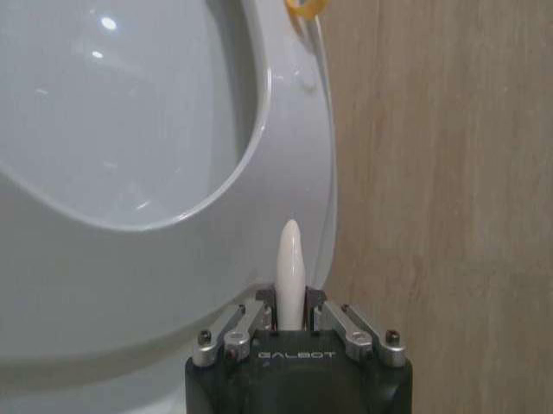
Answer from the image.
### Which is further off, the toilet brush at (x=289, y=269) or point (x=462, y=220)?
Point (x=462, y=220).

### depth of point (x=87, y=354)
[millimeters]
174 mm.

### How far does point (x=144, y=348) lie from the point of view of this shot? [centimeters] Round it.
20 cm.

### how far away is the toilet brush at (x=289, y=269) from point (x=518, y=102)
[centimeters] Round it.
46 cm.

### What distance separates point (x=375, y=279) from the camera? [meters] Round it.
0.56 m.

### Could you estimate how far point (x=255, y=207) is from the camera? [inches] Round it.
9 in.

